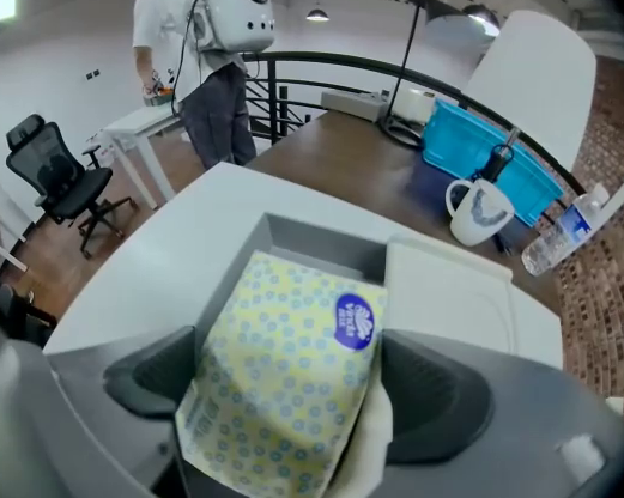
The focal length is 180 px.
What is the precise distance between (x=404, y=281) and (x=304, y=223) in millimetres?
96

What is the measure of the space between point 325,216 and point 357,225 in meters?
0.047

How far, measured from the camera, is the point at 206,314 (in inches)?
4.58

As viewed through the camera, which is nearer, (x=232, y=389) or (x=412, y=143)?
(x=232, y=389)

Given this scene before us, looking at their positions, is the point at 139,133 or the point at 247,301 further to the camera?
the point at 139,133

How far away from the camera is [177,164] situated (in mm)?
1762

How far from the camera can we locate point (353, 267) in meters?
0.197

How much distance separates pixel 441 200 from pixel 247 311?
0.402 m

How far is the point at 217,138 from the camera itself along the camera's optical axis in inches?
28.38

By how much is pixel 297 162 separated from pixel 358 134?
25.9 centimetres

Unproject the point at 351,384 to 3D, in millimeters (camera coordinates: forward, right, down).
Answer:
(80, 22, 69)

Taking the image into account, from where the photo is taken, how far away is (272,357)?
0.077m

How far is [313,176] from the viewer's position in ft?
1.053

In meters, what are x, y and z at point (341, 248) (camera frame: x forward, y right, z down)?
(0.177, 0.029, -0.001)

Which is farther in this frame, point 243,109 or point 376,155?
point 243,109

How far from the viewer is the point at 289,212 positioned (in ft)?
0.831

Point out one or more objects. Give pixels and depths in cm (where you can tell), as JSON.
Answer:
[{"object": "flat white panel", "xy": [452, 291], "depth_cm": 12.5}, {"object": "open box", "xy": [320, 243], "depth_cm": 18.2}, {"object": "clear bottle", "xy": [559, 237]}, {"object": "tissue pack", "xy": [288, 351], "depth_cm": 7.9}, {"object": "white mug", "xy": [479, 210]}, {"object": "black office chair", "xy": [62, 177]}]

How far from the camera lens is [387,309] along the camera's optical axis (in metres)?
0.116
